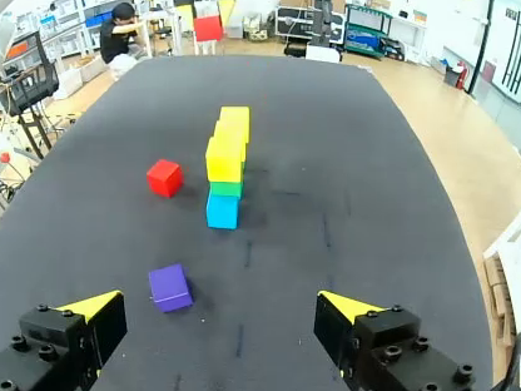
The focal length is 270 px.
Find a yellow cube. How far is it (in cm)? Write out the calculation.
Position in the image: (223, 158)
Endpoints: (224, 139), (224, 181)
Size in the image = 181 − 139 = 42 px
Physical size ≈ 3.8 cm
Distance from the camera = focal length × physical size / size in the image = 270 × 3.8 / 42 = 24.4 cm
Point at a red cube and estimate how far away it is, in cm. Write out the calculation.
Position in the image: (164, 177)
Endpoints: (157, 193), (173, 162)
Size in the image = √((173 − 157)² + (193 − 162)²) = 35 px
Physical size ≈ 4.2 cm
Distance from the camera = focal length × physical size / size in the image = 270 × 4.2 / 35 = 32.4 cm
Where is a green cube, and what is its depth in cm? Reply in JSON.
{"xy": [231, 189], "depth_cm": 26.1}
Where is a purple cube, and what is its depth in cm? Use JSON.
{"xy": [167, 281], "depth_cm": 21.2}
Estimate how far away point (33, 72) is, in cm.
128.9
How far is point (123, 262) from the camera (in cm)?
25.9
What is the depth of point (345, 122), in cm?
41.7
